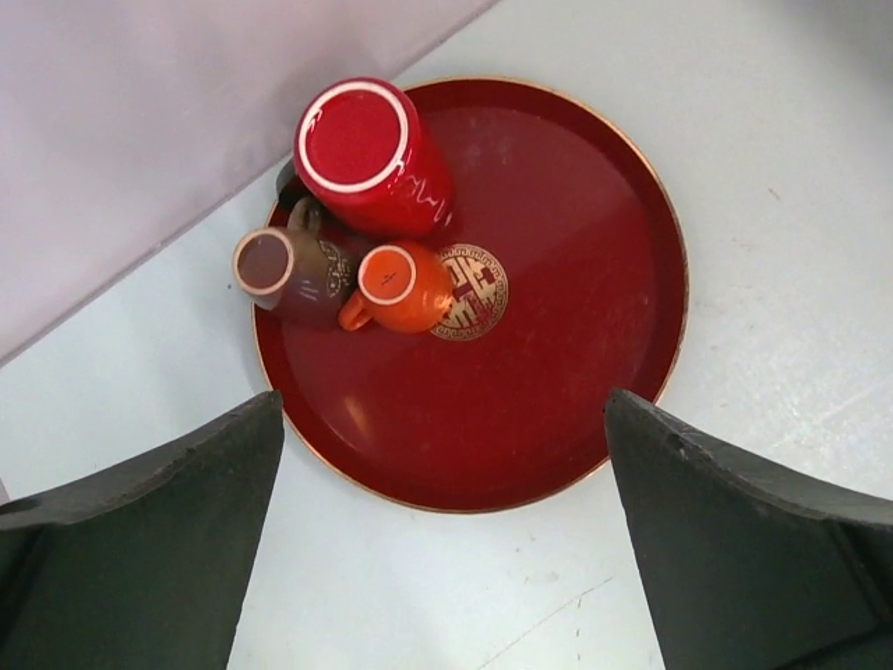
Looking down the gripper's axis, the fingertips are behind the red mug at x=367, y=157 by 8.2 inches.
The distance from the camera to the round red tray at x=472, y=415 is 15.2 inches.
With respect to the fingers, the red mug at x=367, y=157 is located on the left.
